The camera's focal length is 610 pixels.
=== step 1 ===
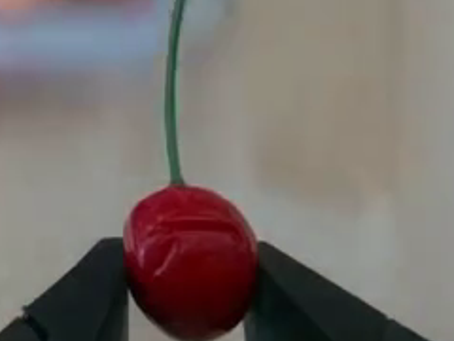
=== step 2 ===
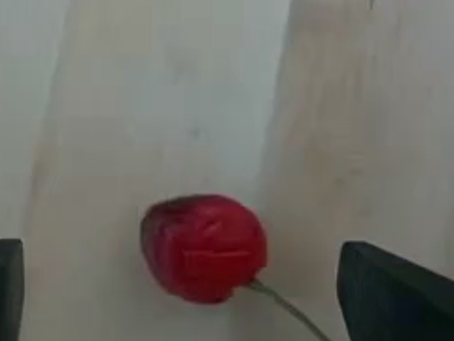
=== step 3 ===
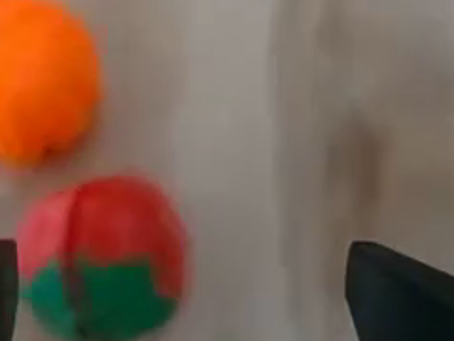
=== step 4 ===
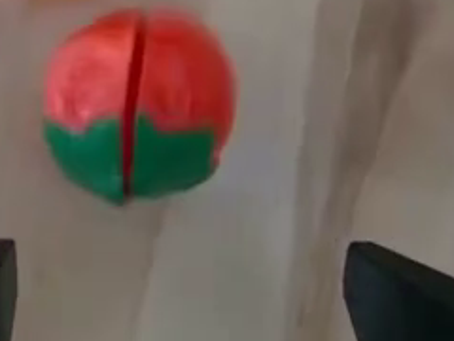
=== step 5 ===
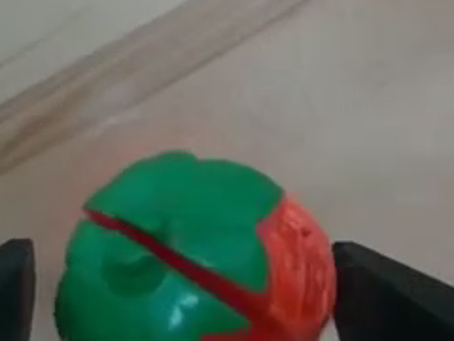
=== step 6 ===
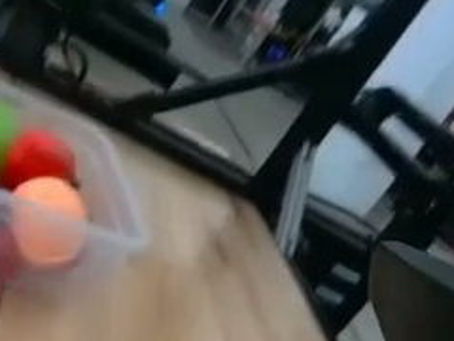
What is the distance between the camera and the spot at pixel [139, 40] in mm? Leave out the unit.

755

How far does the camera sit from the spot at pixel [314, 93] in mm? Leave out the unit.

797

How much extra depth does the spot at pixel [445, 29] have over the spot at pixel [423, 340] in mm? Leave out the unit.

3366

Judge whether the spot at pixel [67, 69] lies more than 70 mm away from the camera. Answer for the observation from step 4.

Yes

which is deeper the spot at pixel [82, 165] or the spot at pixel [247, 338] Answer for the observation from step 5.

spot at pixel [82, 165]

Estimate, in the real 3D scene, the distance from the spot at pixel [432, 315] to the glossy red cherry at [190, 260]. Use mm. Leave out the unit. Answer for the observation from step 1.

120

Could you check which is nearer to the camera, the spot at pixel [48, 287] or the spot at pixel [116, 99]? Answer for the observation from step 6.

spot at pixel [48, 287]

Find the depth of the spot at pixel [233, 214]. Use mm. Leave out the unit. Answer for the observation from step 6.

561

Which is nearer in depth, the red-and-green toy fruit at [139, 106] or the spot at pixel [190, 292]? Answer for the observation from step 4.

red-and-green toy fruit at [139, 106]

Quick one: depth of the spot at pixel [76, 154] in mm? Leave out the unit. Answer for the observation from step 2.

122

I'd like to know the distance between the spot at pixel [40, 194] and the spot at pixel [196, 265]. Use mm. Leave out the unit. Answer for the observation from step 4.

46

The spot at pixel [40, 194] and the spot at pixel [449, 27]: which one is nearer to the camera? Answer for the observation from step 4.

spot at pixel [40, 194]

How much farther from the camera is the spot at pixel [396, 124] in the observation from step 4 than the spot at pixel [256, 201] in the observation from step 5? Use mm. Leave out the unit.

94

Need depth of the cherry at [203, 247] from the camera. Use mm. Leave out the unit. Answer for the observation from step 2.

114

